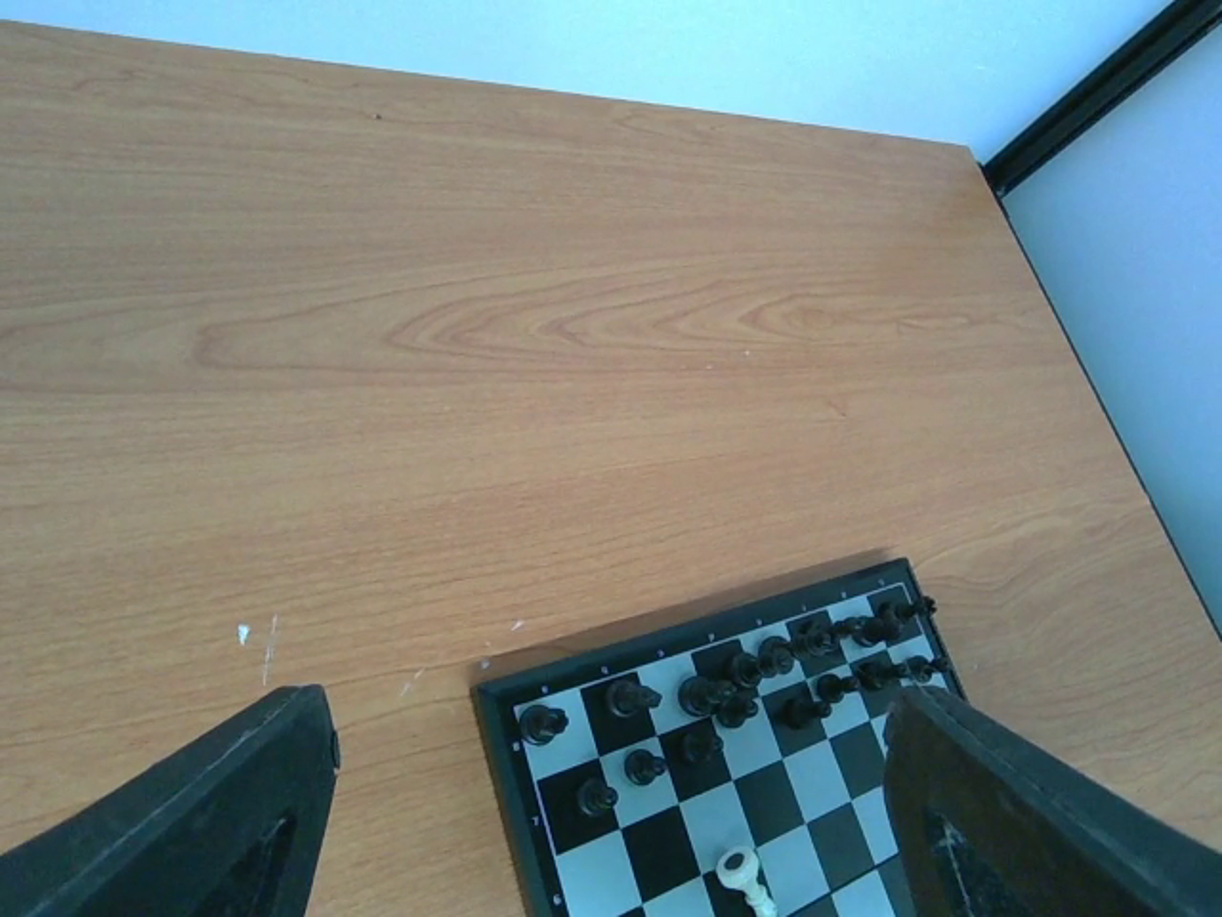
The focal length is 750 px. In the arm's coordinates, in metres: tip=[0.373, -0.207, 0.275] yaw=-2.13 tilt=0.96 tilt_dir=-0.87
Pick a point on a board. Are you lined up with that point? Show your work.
Board: pixel (795, 793)
Where the gripper would land, going straight down: (354, 798)
Error right in the image ≈ 0.210 m
Error up in the image ≈ 0.006 m
Image right, in the arm's axes = (cos(yaw), sin(yaw)) = (cos(-2.13), sin(-2.13)) = (-0.531, -0.848)
Image up, in the arm's axes = (-sin(yaw), cos(yaw)) = (0.848, -0.531)
Move = error right × image right + error up × image up = 0.210 × (-0.531, -0.848) + 0.006 × (0.848, -0.531) = (-0.106, -0.181) m
Goal = tip + move = (0.373, -0.207) + (-0.106, -0.181) = (0.267, -0.388) m
Distance to move = √((-0.106)² + (-0.181)²) = 0.210 m
Lined up (within 0.02 m)? 0.210 ≥ 0.02, so no
